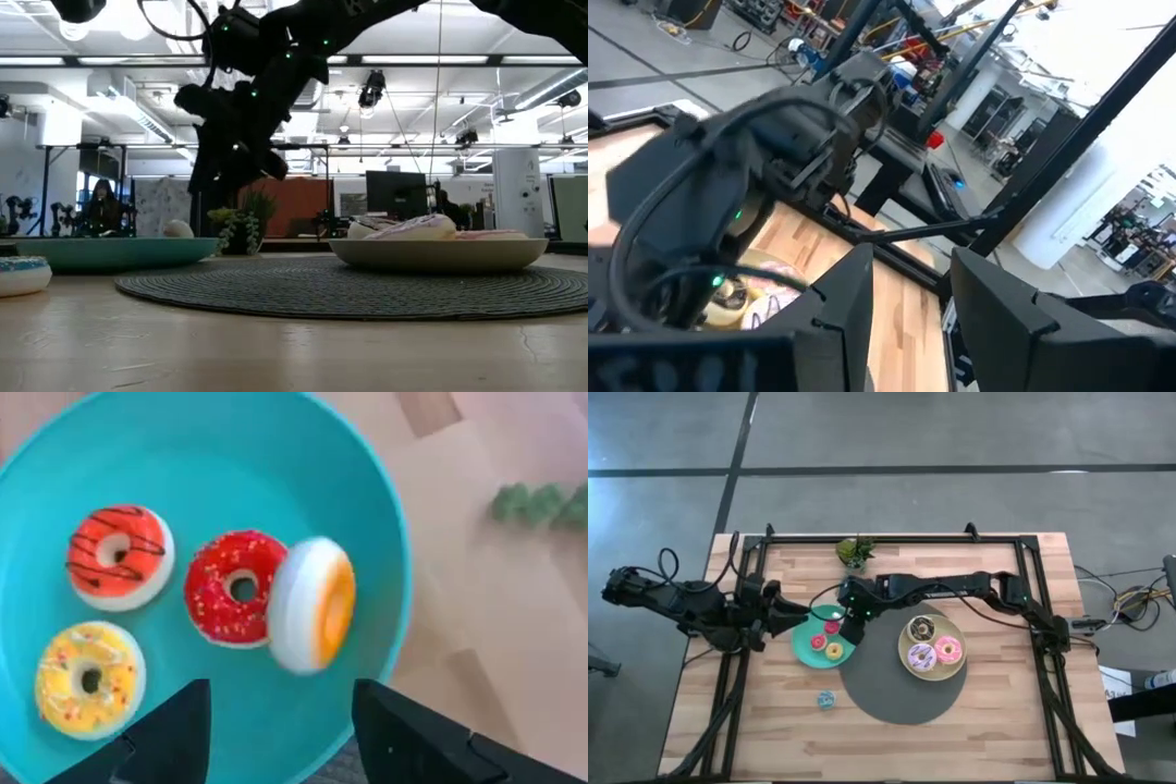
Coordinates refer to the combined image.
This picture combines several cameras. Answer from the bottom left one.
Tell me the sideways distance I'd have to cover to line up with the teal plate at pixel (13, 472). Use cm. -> Left by 12 cm
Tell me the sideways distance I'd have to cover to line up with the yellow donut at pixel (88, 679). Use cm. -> Left by 8 cm
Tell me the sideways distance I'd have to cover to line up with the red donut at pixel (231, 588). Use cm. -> Left by 2 cm
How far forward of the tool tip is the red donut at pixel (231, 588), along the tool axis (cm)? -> ~8 cm
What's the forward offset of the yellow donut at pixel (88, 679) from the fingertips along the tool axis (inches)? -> ~3 in
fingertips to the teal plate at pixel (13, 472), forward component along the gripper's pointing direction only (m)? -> ~0.12 m
